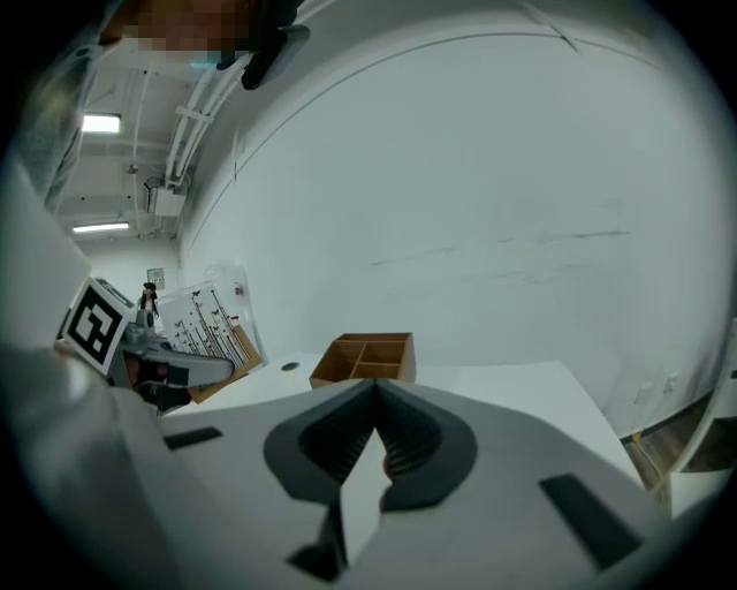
Prompt: nearer the camera? the white wall seen at (484, 184) or the box seen at (363, 356)
(a) the box
(b) the white wall
Response: a

Prompt: Determine whether the spot at (374, 289) is positioned at a distance of less than 40 centimetres from the camera.
(a) No
(b) Yes
Response: a

Prompt: distance from camera to the spot at (278, 339)?
(a) 109.2 centimetres
(b) 53.0 centimetres
Response: a

Prompt: Which one is deeper in the image, the spot at (397, 318) or the spot at (516, 217)?
(a) the spot at (397, 318)
(b) the spot at (516, 217)
Response: a

Prompt: How far is the spot at (434, 232) from me, looking through this camera?
(a) 32.3 centimetres
(b) 56.4 centimetres
(c) 171.5 centimetres
(d) 98.3 centimetres
Response: b

Prompt: Find the distance between the spot at (426, 273) and the camera.
(a) 59.9 centimetres
(b) 86.8 centimetres
Response: a

